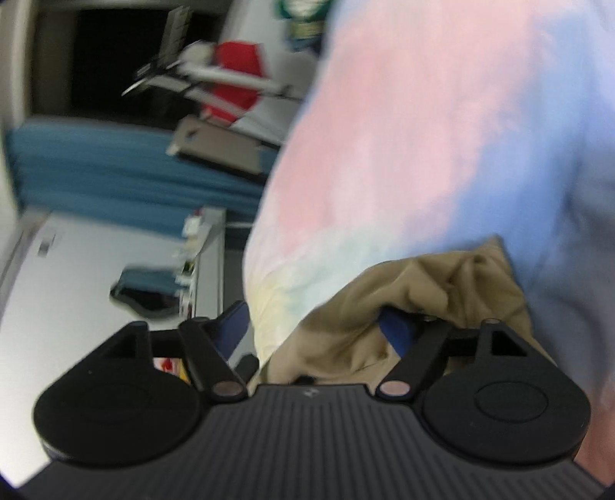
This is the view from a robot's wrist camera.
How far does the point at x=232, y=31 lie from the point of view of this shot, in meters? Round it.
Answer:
The point at x=232, y=31 sits about 1.18 meters away.
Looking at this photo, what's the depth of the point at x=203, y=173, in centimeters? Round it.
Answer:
About 174 centimeters from the camera.
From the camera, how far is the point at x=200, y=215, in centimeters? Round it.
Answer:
Somewhere near 182 centimeters.
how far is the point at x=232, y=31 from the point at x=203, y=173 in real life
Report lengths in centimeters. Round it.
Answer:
approx 93 centimeters
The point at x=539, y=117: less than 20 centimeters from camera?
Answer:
Yes.
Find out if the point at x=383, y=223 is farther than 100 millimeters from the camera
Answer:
Yes.
